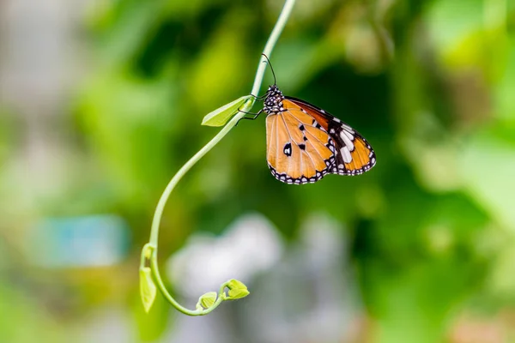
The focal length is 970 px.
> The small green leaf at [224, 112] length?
1.7 centimetres
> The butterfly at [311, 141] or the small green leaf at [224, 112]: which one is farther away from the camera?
the butterfly
